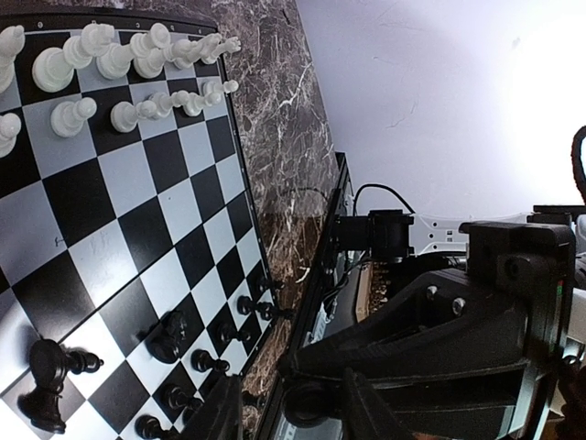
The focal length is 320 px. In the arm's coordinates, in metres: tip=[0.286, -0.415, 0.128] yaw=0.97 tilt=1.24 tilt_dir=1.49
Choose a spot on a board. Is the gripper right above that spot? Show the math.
Board: pixel (129, 228)
Where the gripper would land: (292, 387)
Error right in the image ≈ 0.015 m (as if seen from straight overhead; perspective puts the point's pixel left of the landing spot)
Error up in the image ≈ 0.055 m
Image right, in the arm's axes = (cos(yaw), sin(yaw)) = (cos(0.97), sin(0.97)) = (0.565, 0.825)
Image up, in the arm's axes = (-sin(yaw), cos(yaw)) = (-0.825, 0.565)
Move = error right · image right + error up · image up = 0.015 · (0.565, 0.825) + 0.055 · (-0.825, 0.565) = (-0.037, 0.043) m
Target = tip + move = (0.286, -0.415) + (-0.037, 0.043) = (0.249, -0.372) m
Length of the move = √((-0.037)² + 0.043²) = 0.057 m
Lined up (within 0.02 m)? 0.057 ≥ 0.02, so no
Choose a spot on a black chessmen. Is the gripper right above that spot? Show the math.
Black chessmen: pixel (163, 347)
Where the gripper would land: (292, 387)
Error right in the image ≈ 0.027 m (as if seen from straight overhead; perspective puts the point's pixel left of the landing spot)
Error up in the image ≈ -0.008 m (as if seen from straight overhead; perspective puts the point's pixel above the landing spot)
Image right, in the arm's axes = (cos(yaw), sin(yaw)) = (cos(0.97), sin(0.97)) = (0.565, 0.825)
Image up, in the arm's axes = (-sin(yaw), cos(yaw)) = (-0.825, 0.565)
Move = error right · image right + error up · image up = 0.027 · (0.565, 0.825) + (-0.008) · (-0.825, 0.565) = (0.022, 0.018) m
Target = tip + move = (0.286, -0.415) + (0.022, 0.018) = (0.308, -0.397) m
Length of the move = √(0.022² + 0.018²) = 0.028 m
Lined up (within 0.02 m)? 0.028 ≥ 0.02, so no
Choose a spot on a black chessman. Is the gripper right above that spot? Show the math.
Black chessman: pixel (51, 362)
Where the gripper would land: (292, 387)
Error right in the image ≈ -0.039 m
Error up in the image ≈ 0.002 m
Image right, in the arm's axes = (cos(yaw), sin(yaw)) = (cos(0.97), sin(0.97)) = (0.565, 0.825)
Image up, in the arm's axes = (-sin(yaw), cos(yaw)) = (-0.825, 0.565)
Move = error right · image right + error up · image up = -0.039 · (0.565, 0.825) + 0.002 · (-0.825, 0.565) = (-0.024, -0.031) m
Target = tip + move = (0.286, -0.415) + (-0.024, -0.031) = (0.262, -0.446) m
Length of the move = √((-0.024)² + (-0.031)²) = 0.039 m
Lined up (within 0.02 m)? 0.039 ≥ 0.02, so no
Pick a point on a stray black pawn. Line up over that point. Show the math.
Stray black pawn: pixel (202, 361)
Where the gripper would land: (292, 387)
Error right in the image ≈ 0.067 m (as if seen from straight overhead; perspective puts the point's pixel left of the landing spot)
Error up in the image ≈ -0.028 m (as if seen from straight overhead; perspective puts the point's pixel above the landing spot)
Image right, in the arm's axes = (cos(yaw), sin(yaw)) = (cos(0.97), sin(0.97)) = (0.565, 0.825)
Image up, in the arm's axes = (-sin(yaw), cos(yaw)) = (-0.825, 0.565)
Move = error right · image right + error up · image up = 0.067 · (0.565, 0.825) + (-0.028) · (-0.825, 0.565) = (0.061, 0.039) m
Target = tip + move = (0.286, -0.415) + (0.061, 0.039) = (0.347, -0.376) m
Length of the move = √(0.061² + 0.039²) = 0.072 m
Lined up before moving (within 0.02 m)? 0.072 ≥ 0.02, so no
